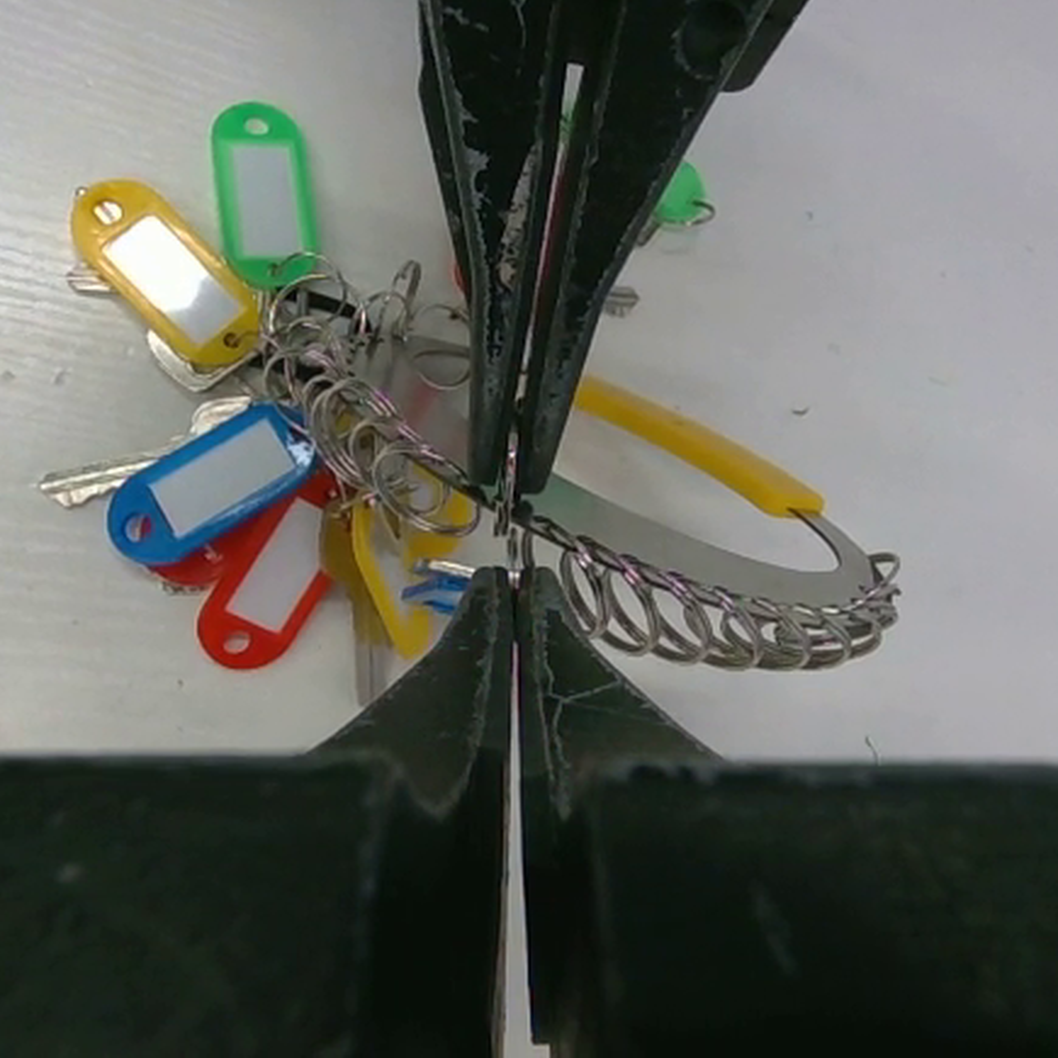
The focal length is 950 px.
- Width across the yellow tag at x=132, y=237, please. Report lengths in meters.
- around 0.022 meters
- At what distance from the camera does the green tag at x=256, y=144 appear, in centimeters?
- around 23.2 centimeters
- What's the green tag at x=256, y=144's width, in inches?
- around 0.9 inches
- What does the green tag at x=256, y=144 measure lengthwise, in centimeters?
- around 4.7 centimeters
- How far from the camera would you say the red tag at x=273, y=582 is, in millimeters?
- around 217 millimeters
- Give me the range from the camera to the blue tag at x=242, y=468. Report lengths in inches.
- around 8.2 inches
